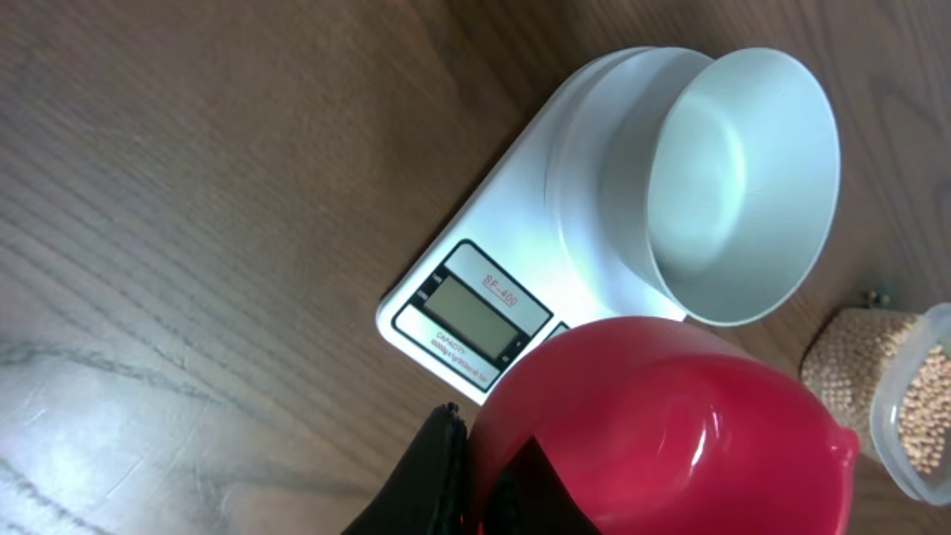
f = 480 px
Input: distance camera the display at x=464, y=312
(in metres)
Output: 0.237 metres
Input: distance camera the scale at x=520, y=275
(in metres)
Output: 0.241 metres
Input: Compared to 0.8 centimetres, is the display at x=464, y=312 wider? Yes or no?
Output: yes
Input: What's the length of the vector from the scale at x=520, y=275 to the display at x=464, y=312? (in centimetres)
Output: 3.4 centimetres
